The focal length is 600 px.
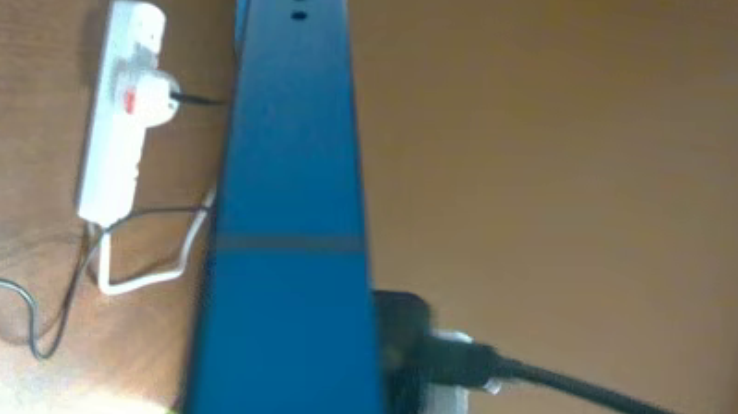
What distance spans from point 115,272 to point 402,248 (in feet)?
1.377

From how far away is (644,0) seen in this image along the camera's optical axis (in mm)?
809

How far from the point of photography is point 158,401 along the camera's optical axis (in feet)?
2.831

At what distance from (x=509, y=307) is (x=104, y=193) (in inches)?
23.26

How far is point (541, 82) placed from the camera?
0.839 m

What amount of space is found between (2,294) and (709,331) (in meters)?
0.857

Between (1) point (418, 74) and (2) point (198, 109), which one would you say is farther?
(1) point (418, 74)

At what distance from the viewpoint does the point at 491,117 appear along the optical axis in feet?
2.800

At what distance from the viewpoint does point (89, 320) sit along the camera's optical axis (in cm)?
60.4

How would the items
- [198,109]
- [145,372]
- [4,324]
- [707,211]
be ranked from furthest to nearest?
[707,211], [145,372], [198,109], [4,324]

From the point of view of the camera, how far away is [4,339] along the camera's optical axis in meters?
0.473

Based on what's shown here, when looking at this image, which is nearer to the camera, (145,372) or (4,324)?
(4,324)

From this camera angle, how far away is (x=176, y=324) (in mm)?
857

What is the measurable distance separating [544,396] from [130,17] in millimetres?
754

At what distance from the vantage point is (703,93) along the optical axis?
819mm

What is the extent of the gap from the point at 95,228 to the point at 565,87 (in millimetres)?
624

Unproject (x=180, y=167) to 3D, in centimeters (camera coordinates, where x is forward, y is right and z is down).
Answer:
(72.7, -23.6, -4.9)

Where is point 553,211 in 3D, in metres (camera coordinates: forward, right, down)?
(0.864, 0.253, 0.005)

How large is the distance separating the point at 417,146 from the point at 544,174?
0.178 meters

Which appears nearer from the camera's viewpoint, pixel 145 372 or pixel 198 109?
pixel 198 109

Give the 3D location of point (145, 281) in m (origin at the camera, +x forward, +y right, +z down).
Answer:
(0.711, -0.272, 0.091)

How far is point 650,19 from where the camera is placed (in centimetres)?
81.1

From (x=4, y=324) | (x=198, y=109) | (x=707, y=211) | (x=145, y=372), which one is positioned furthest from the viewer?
(x=707, y=211)
